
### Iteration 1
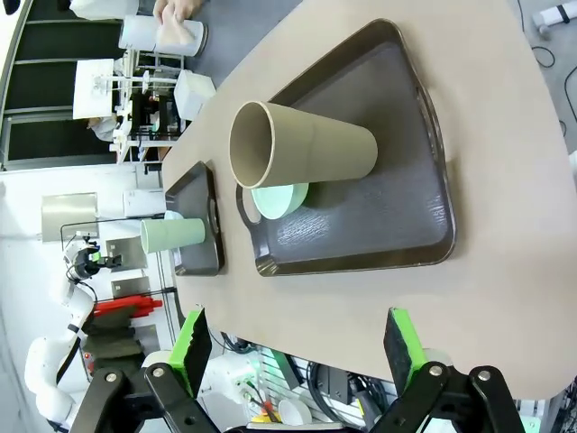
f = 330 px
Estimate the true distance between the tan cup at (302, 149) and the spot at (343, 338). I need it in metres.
0.298
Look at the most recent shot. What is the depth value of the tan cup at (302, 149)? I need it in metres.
0.295
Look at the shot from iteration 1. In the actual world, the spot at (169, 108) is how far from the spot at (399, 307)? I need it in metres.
3.234

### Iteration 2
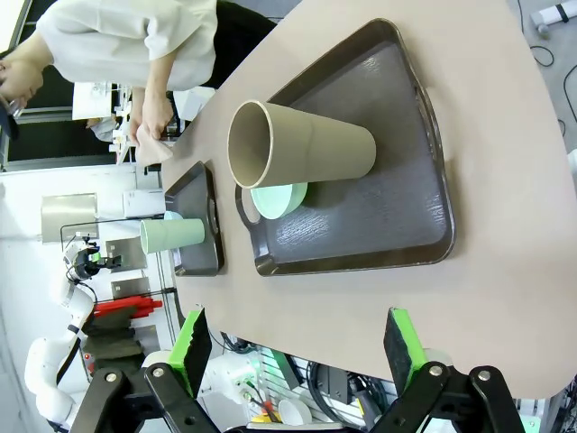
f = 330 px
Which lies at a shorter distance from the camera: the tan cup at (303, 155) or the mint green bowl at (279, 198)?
tan cup
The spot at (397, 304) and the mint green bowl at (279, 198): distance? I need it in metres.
0.216

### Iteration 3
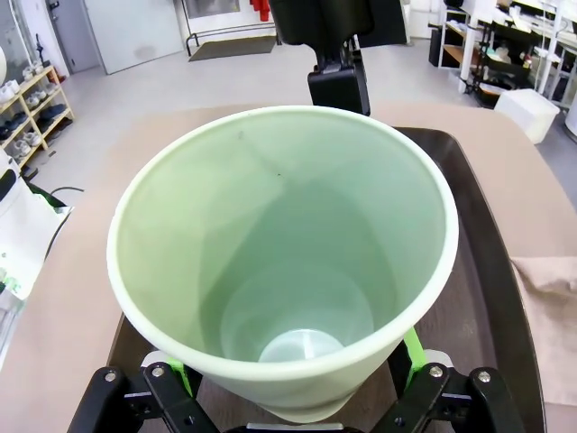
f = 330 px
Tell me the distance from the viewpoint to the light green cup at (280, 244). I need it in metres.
0.149
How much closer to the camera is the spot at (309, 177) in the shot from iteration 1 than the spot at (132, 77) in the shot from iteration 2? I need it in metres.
0.482

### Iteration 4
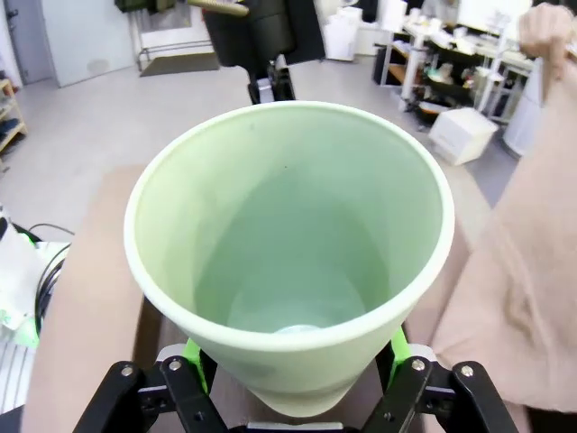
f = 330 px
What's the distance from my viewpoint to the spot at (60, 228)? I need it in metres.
1.501
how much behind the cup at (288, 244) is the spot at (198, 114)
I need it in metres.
2.184
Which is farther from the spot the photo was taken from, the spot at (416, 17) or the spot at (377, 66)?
spot at (377, 66)

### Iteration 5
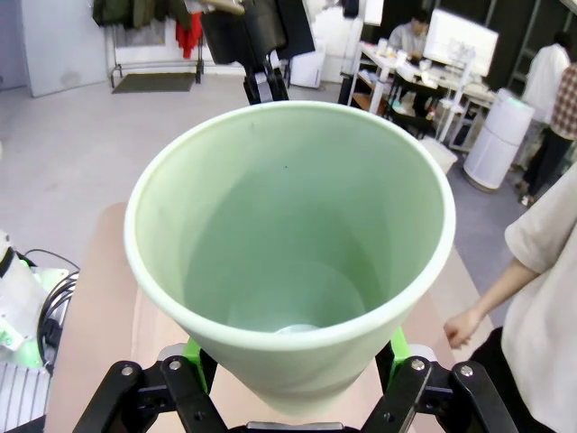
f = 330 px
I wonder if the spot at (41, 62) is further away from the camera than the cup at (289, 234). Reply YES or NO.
YES
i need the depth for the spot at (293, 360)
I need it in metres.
0.063
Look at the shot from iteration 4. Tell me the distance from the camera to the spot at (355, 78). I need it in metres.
2.939
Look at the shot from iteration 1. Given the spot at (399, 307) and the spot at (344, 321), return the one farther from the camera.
spot at (344, 321)
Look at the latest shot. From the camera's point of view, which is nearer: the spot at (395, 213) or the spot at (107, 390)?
spot at (107, 390)
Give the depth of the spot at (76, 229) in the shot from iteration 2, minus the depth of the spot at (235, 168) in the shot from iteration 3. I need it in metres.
3.550
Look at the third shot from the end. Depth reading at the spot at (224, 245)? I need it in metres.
0.134
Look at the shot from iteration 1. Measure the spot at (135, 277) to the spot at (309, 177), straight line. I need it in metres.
4.325
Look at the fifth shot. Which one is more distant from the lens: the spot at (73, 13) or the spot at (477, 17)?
spot at (477, 17)
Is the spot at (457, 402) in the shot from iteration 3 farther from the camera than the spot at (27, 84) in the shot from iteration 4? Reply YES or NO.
NO
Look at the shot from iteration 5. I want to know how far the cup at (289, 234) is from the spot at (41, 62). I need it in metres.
4.130
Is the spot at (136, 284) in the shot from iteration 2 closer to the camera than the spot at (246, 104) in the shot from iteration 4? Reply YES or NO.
NO
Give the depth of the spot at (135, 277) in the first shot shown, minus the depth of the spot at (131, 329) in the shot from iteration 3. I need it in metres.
3.807
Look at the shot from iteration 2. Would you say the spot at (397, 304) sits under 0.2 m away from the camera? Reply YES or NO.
NO
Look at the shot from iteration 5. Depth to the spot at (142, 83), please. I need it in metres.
3.076
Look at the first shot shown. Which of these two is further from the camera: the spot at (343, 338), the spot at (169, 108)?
spot at (169, 108)
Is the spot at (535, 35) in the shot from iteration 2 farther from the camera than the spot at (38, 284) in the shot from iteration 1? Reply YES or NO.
NO
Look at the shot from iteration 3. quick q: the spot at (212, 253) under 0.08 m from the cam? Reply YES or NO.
NO
